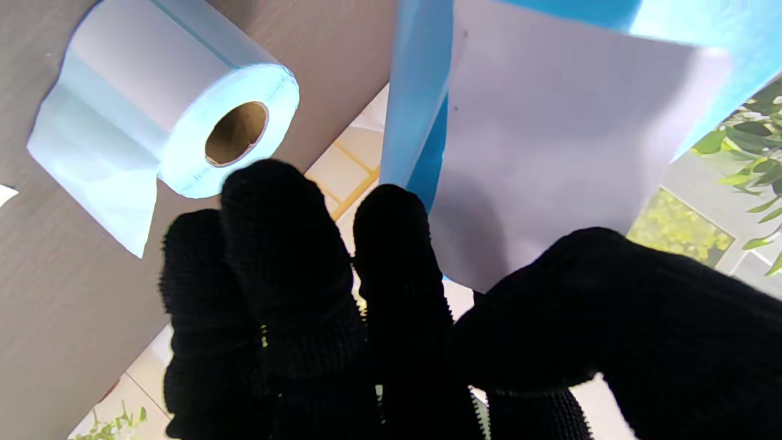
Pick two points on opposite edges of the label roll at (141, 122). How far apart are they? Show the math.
Real size ≈ 11.4 cm
Endpoints: (70, 195), (236, 27)
Size in the image = sqrt((236 - 70)^2 + (195 - 27)^2) = 236 px
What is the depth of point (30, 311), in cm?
26.3
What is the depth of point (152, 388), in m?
0.447
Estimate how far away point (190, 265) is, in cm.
8.9
